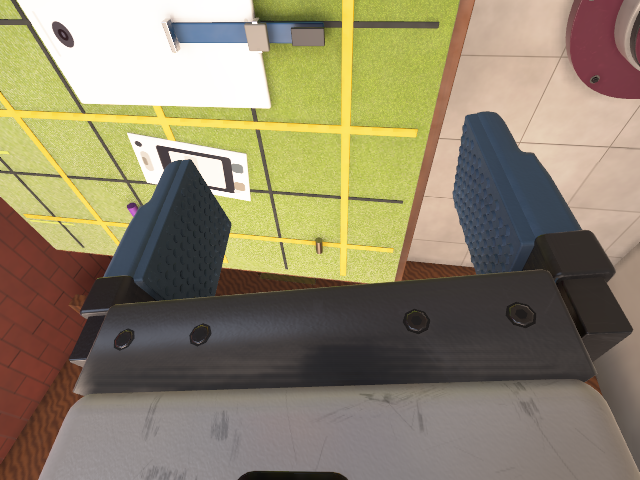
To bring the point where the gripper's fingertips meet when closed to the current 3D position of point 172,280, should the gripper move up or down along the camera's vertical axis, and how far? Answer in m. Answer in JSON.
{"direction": "down", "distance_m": 0.036}

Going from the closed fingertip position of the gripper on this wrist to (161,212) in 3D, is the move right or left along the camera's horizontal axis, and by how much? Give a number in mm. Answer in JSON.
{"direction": "left", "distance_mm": 54}

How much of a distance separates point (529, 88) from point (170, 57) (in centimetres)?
118.3

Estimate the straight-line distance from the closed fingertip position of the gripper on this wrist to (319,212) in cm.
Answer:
62.1

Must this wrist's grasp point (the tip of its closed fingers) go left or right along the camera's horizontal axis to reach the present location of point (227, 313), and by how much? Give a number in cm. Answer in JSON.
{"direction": "left", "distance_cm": 2.3}

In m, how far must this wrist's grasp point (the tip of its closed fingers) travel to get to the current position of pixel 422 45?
0.435

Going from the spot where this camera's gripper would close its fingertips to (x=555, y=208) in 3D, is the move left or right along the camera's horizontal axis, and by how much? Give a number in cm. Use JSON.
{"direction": "right", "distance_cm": 5.1}

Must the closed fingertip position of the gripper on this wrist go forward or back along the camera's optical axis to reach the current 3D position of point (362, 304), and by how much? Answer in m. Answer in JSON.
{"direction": "back", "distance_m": 0.063}

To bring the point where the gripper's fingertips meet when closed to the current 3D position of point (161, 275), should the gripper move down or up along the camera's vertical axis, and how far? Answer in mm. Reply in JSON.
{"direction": "down", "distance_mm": 34}

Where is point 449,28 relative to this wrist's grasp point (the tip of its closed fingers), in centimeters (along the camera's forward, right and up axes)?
(31.2, 16.7, 25.5)

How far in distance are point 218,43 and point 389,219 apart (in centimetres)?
45.5

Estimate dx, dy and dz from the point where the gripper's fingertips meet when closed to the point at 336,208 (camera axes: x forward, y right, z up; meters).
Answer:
(0.602, 0.033, 0.045)

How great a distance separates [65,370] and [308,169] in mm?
1788

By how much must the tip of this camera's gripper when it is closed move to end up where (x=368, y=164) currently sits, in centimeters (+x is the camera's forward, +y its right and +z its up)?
(49.9, 8.8, 11.8)

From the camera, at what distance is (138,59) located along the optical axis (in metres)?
0.530

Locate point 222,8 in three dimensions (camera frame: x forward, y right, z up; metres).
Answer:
(0.456, -0.133, 0.315)

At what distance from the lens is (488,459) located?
47 millimetres

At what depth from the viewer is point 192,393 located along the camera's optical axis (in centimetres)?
6.2

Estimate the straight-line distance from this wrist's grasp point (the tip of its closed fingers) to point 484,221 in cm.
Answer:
5.8

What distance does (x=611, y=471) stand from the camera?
0.143 ft
